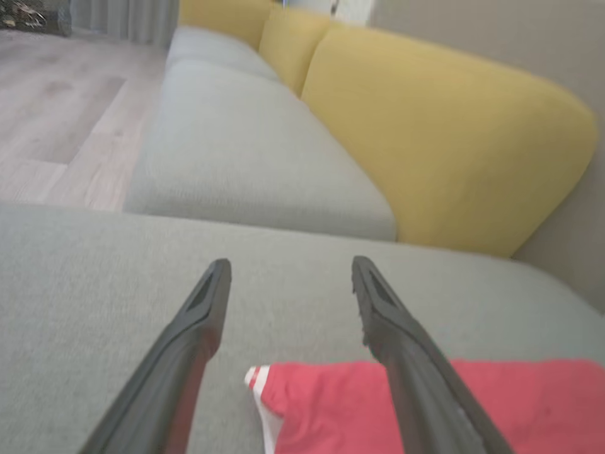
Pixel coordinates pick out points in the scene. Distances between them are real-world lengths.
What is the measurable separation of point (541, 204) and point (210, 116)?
782 mm

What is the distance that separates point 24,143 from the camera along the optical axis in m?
1.039

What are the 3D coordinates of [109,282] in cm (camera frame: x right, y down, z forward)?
(-17.9, 5.1, 27.4)

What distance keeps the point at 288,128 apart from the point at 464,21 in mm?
720

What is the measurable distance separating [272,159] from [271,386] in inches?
20.46

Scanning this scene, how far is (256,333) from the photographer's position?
0.276m

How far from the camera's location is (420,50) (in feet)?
2.808

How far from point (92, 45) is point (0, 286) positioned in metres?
2.991

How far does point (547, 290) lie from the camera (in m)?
0.569

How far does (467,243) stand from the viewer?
0.708 m

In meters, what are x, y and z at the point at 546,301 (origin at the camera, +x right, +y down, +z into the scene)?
(0.415, 0.127, 0.523)

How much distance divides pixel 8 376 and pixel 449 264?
555 mm

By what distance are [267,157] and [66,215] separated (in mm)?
398

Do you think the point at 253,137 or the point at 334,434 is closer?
the point at 334,434

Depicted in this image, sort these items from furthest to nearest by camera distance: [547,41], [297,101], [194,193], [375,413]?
[297,101], [547,41], [194,193], [375,413]

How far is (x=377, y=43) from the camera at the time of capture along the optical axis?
3.297 feet

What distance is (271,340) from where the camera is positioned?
10.81 inches

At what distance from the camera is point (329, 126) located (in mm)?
1188

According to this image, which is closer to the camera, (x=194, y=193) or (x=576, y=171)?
(x=194, y=193)

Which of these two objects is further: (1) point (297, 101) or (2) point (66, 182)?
(1) point (297, 101)

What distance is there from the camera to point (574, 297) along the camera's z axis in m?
0.608

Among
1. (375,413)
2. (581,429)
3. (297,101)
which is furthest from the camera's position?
(297,101)

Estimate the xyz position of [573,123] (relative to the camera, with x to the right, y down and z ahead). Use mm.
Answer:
(518, -197, 596)
